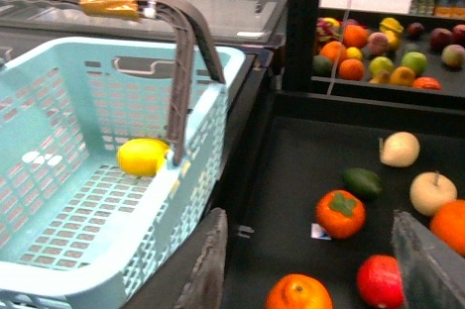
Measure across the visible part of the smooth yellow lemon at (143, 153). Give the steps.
Real size ≈ 5.6 cm
Edges: (143, 138), (143, 176)
Apparent size = 176 - 138 = 38 px
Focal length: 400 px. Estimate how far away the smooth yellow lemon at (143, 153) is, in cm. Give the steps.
Depth = focal length * real size / apparent size = 400 * 5.6 / 38 = 58.9 cm
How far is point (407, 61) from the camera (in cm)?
126.6
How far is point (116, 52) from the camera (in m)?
0.545
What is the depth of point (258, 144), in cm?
83.2
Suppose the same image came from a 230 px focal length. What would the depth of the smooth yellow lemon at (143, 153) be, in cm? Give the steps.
Depth = focal length * real size / apparent size = 230 * 5.6 / 38 = 33.9 cm
